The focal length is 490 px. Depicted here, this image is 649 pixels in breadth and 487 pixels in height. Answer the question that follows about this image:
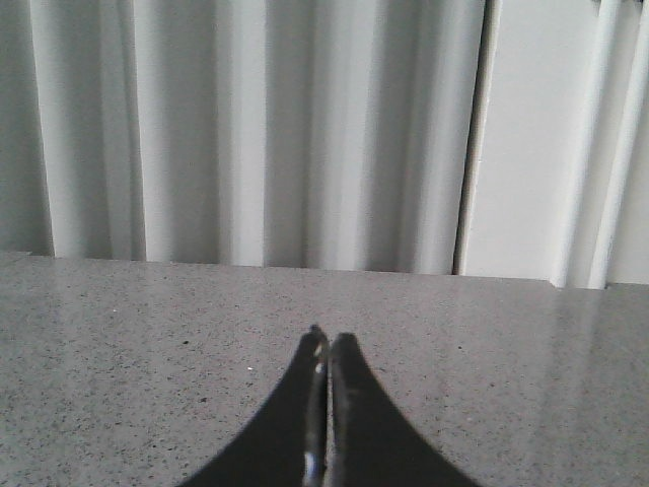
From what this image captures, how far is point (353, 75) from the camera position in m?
0.610

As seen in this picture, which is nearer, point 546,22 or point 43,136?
point 546,22

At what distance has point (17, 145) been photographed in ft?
2.207

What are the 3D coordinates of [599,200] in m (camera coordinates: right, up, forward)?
(0.337, 0.040, 0.622)

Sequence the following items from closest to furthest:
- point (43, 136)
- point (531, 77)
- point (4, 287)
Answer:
point (4, 287) → point (531, 77) → point (43, 136)

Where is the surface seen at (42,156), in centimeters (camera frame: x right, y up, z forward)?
(-38.4, 10.2, 67.3)

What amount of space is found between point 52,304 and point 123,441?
0.253 meters

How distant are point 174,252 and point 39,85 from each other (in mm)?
261

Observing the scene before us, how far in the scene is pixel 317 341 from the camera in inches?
4.24

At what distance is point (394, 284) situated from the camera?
0.621 meters

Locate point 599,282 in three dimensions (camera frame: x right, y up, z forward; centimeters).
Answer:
(34.8, -6.4, 64.3)

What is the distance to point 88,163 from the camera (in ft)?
2.169

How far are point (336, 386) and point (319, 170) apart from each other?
0.572 meters

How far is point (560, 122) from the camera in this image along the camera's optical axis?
1.997 ft

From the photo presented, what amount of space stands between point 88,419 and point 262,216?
1.149ft

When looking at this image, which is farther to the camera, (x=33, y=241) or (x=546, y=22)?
(x=33, y=241)

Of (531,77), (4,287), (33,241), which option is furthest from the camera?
(33,241)

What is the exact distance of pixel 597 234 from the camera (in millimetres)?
634

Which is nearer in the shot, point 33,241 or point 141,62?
point 141,62

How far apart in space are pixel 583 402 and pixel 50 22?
27.21 inches

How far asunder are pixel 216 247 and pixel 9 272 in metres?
0.245

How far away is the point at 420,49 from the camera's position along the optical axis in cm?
60.7

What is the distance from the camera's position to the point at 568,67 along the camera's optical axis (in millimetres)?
593
